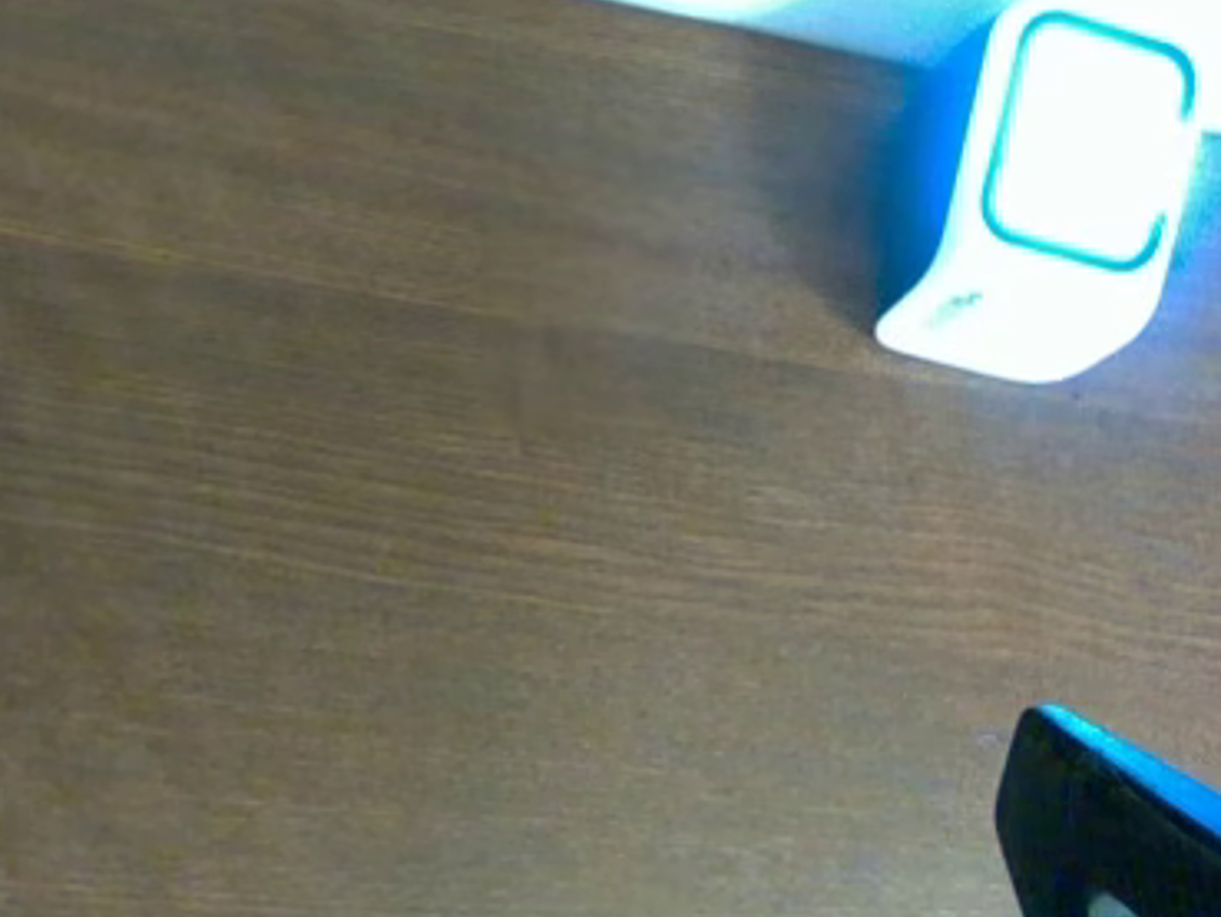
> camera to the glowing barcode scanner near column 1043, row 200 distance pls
38.3 centimetres
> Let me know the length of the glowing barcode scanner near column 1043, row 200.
13.8 centimetres
